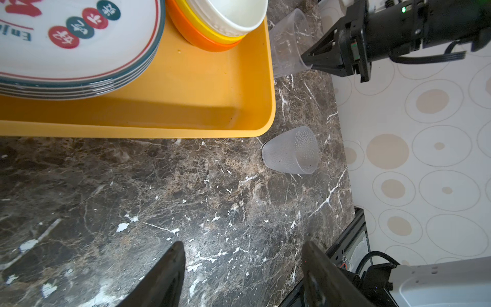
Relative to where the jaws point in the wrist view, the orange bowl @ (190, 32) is 0.116 m up.
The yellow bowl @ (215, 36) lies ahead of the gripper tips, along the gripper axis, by 0.174 m.
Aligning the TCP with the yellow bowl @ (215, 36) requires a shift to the left.
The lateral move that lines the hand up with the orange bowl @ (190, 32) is 0.059 m to the left.
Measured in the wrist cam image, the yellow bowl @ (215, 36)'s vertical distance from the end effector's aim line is 0.111 m up.
